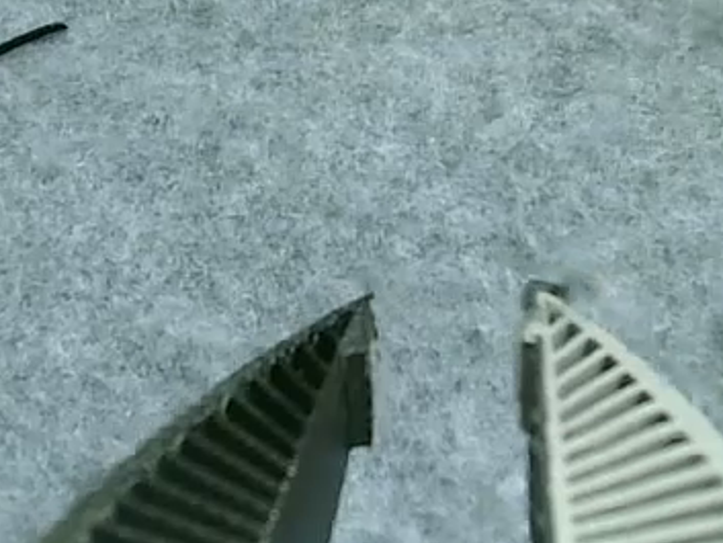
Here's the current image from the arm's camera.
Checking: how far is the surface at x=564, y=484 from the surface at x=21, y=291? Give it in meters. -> approx. 0.133 m
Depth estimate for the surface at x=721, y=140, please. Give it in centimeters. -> approx. 17.7 cm
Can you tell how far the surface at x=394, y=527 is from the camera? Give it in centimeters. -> approx. 16.2 cm
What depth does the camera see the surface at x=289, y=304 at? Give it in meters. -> approx. 0.180 m
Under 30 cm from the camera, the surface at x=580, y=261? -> yes
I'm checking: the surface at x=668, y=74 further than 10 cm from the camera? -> yes
